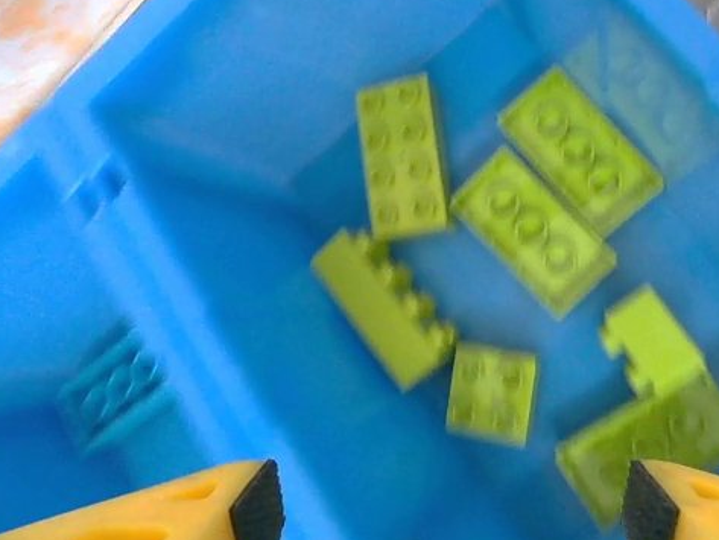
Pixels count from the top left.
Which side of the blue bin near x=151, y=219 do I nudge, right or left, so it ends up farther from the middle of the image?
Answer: right
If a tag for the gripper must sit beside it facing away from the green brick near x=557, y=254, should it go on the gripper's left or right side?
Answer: left
